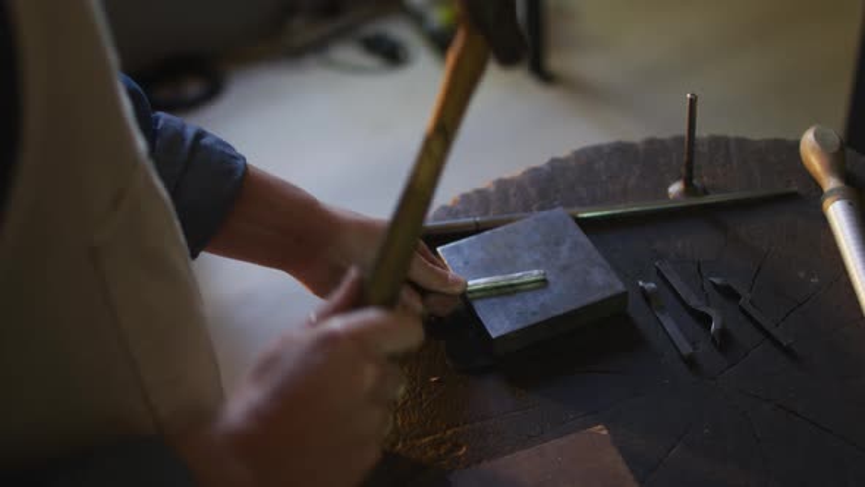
Judging by the image, how wide do you think the anvil block is?
Answer:
0.098 metres
How far off is the wooden tool handle at <428, 166> from whoever took this picture?
Answer:
0.742 metres
Set the gripper width for the metal punch at <752, 311>: how wide is it?
Answer:
0.007 metres
depth from camera for the anvil block
Answer:
0.885 metres
What distance is there between the wooden tool handle at <428, 166> and the metal punch at <752, 311>?
Answer:
0.296 metres
Please, the length of the anvil block?
Answer:
0.138 metres
